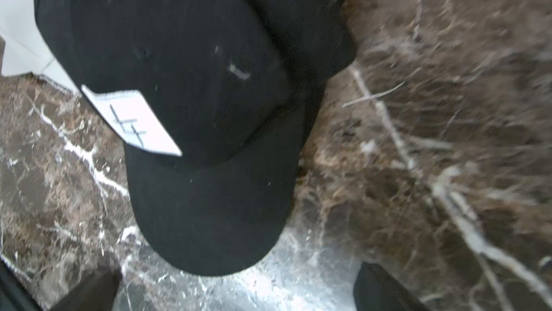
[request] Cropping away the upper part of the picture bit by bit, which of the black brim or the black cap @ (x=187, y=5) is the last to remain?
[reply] the black brim
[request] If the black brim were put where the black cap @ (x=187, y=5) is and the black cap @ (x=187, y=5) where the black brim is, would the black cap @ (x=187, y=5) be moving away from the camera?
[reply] yes
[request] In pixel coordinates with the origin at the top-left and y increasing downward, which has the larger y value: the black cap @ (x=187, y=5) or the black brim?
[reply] the black brim
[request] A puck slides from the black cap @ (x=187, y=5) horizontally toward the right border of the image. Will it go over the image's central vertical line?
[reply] yes
